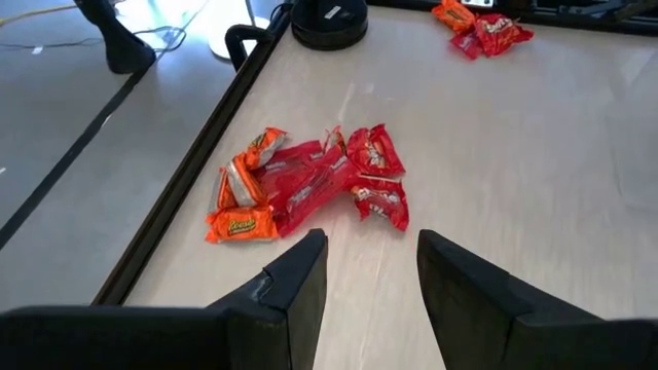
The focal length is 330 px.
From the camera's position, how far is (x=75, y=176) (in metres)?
1.59

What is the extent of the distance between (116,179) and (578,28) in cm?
176.0

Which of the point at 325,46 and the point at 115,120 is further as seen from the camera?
the point at 115,120

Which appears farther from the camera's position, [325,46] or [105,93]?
[105,93]

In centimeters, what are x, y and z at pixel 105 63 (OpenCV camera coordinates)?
(-138.7, -76.5, 201.5)

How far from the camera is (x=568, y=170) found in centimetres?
39.4

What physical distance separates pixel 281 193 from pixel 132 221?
4.342ft

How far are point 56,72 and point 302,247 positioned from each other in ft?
8.64

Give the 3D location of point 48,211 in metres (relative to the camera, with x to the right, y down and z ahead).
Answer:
(-1.290, 0.105, 1.499)

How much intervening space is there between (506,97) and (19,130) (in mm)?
2341

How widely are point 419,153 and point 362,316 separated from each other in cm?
20.9

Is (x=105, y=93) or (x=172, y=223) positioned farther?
(x=105, y=93)

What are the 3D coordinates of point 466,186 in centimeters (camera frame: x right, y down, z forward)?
(15.7, -0.2, 39.0)

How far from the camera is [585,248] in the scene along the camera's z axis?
0.34m

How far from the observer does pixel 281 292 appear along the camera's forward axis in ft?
0.21

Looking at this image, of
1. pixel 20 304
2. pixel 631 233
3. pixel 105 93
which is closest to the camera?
pixel 631 233

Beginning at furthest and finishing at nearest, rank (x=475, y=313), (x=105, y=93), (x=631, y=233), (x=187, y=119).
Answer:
(x=105, y=93), (x=187, y=119), (x=631, y=233), (x=475, y=313)

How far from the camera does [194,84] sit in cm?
185.4

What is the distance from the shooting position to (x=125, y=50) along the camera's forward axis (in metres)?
1.90

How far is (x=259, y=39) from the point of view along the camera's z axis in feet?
1.75

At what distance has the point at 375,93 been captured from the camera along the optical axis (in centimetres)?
47.8

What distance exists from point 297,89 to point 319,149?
0.12 meters

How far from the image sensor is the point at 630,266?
1.087 ft
